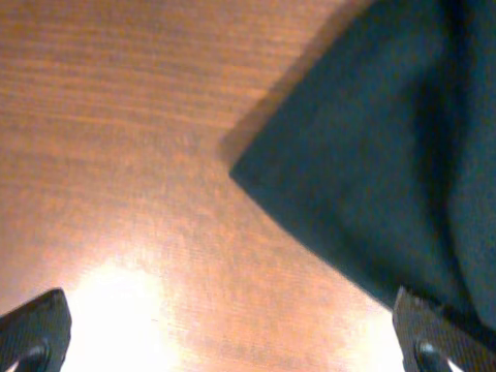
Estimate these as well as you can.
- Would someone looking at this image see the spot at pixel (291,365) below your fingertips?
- Yes.
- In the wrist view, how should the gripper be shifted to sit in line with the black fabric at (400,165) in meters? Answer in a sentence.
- Getting the TCP in line with the black fabric takes 0.086 m to the right and 0.006 m up.
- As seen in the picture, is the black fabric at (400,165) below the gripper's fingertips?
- No.
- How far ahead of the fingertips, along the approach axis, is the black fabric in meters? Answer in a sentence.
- The forward offset of the black fabric from the gripper's fingertips along the gripper's pointing direction is 0.089 m.
